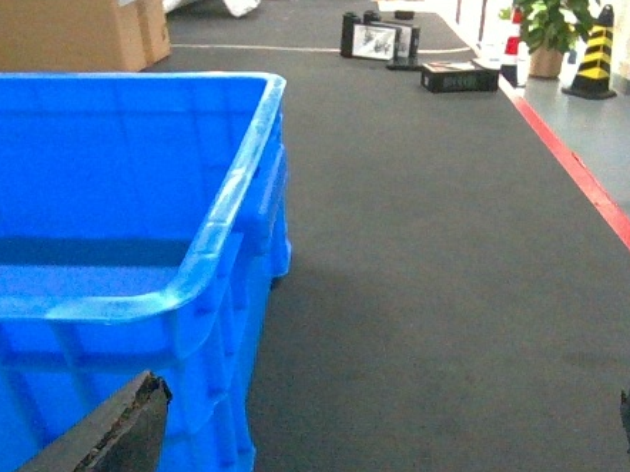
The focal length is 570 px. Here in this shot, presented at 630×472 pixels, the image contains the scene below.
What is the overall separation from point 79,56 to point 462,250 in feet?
3.02

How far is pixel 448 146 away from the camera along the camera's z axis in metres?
0.86

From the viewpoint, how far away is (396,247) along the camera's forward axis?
1.925 ft

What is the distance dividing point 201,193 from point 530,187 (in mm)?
431

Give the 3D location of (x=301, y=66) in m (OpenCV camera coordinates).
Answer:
(-0.029, -0.387, 1.324)

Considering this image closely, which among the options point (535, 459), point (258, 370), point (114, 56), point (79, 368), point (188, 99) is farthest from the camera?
point (114, 56)

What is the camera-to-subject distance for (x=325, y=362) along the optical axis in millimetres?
427

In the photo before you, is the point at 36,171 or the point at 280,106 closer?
the point at 280,106

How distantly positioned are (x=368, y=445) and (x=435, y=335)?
5.01 inches

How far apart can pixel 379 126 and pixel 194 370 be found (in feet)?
2.49

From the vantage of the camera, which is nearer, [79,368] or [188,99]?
[79,368]

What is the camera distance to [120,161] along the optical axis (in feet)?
1.71

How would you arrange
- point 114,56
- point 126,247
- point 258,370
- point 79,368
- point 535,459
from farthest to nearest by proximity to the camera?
point 114,56 > point 126,247 > point 258,370 > point 535,459 > point 79,368

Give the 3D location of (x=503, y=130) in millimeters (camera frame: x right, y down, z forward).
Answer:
(308, -172, 923)

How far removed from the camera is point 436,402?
389 mm

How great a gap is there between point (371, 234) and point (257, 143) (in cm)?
28.2

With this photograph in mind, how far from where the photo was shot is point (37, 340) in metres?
0.22

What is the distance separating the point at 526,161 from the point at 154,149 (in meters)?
0.53

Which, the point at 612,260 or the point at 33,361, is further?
the point at 612,260

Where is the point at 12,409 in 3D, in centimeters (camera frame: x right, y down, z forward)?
(-12.6, 7.3, 24.1)

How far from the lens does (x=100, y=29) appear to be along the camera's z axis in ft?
3.71

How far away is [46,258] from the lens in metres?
0.54

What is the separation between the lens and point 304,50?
4.848 ft
